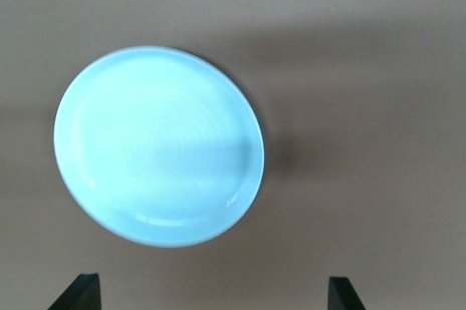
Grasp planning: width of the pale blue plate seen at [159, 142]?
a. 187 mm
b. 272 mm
a
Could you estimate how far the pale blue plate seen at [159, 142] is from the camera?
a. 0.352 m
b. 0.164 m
a
